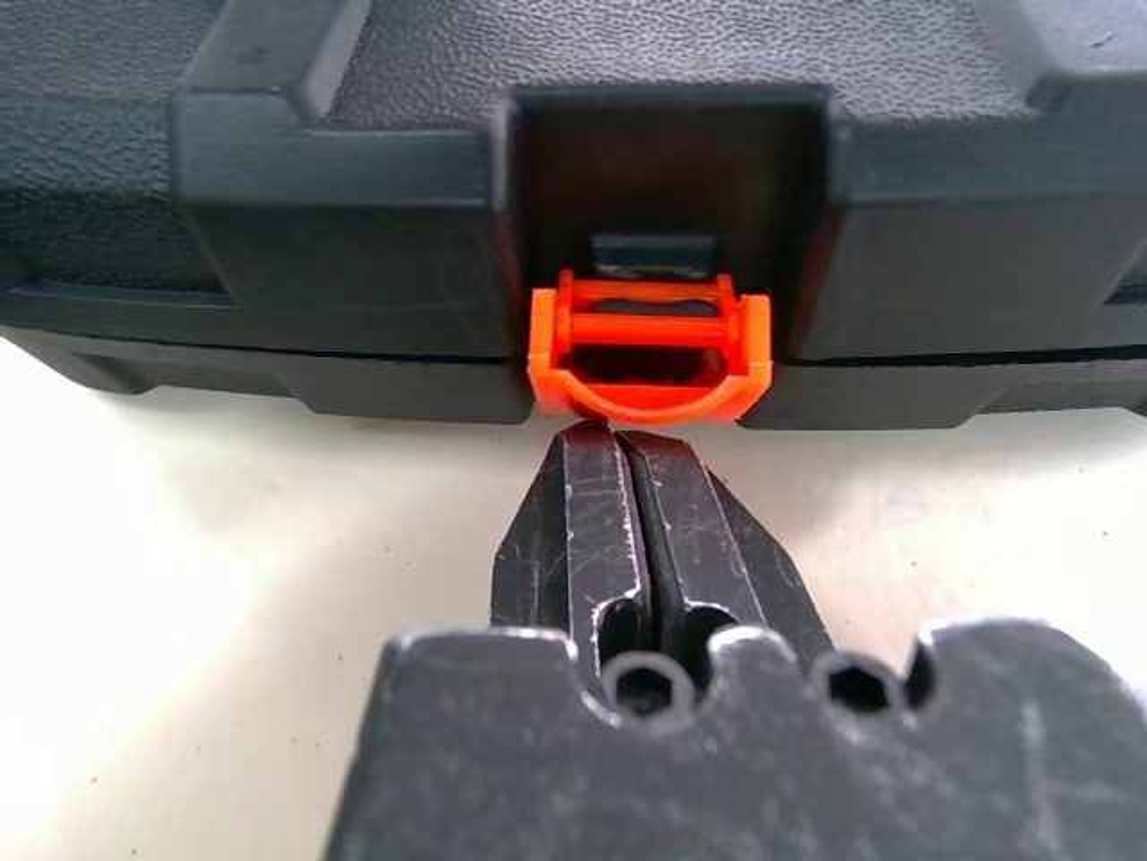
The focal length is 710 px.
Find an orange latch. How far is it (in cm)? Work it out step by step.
Position in the image: (599, 332)
Endpoints: (531, 345), (769, 351)
Span in pixels = √((769 - 531)² + (351 - 345)²) = 238 px
True span ≈ 2.8 cm
Distance from the camera = focal length × true span / span in pixels = 710 × 2.8 / 238 = 8.4 cm
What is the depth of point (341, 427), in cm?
12.8
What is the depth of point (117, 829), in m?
0.099
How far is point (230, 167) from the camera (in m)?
0.070
